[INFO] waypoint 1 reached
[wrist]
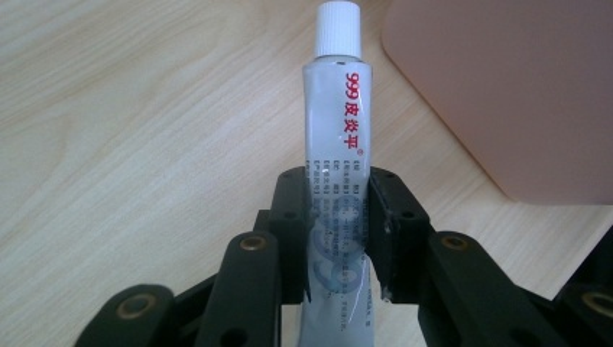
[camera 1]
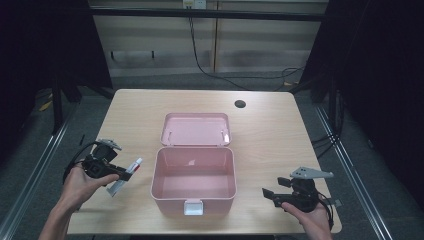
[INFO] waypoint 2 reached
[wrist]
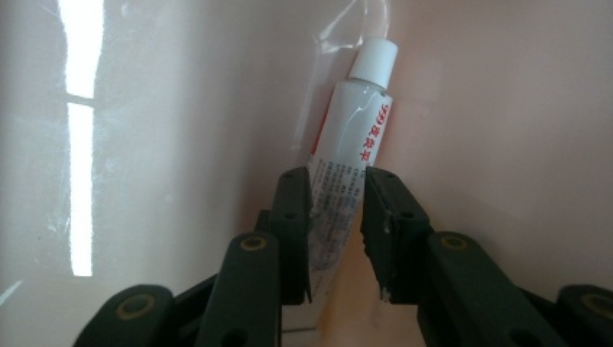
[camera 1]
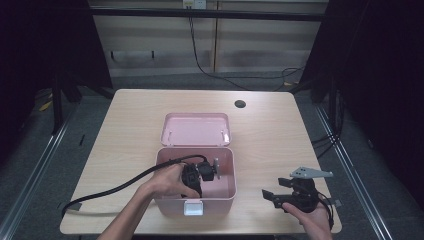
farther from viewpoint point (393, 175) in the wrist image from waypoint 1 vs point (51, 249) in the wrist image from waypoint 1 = Point (51, 249) in the wrist image from waypoint 1.
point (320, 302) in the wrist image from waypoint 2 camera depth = 11.0 cm.
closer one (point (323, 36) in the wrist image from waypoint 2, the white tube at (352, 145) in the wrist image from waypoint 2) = The white tube at (352, 145) in the wrist image from waypoint 2.
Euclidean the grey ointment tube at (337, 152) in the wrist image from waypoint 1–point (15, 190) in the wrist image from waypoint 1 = 15.4 cm.
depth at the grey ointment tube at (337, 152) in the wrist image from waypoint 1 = 9.6 cm.
